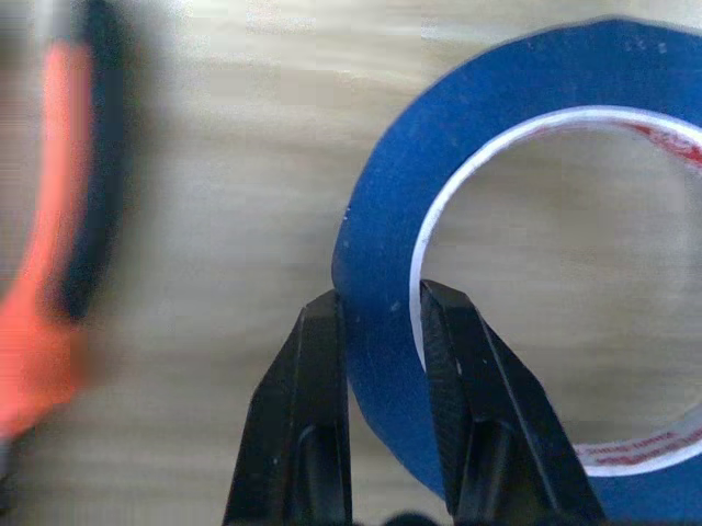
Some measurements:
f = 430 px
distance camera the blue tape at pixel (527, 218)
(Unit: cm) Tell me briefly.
11.4 centimetres from the camera.
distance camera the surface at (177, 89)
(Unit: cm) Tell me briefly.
11.3 centimetres from the camera.
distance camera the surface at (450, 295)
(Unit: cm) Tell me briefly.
9.1 centimetres from the camera.
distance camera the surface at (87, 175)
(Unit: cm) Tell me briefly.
10.1 centimetres from the camera.
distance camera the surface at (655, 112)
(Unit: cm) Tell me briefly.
9.7 centimetres from the camera.
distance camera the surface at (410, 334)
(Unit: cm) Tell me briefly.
9.6 centimetres from the camera.
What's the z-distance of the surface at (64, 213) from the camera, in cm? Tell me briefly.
9.9 centimetres, roughly.
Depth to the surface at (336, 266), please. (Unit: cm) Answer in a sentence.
That's 9.9 centimetres.
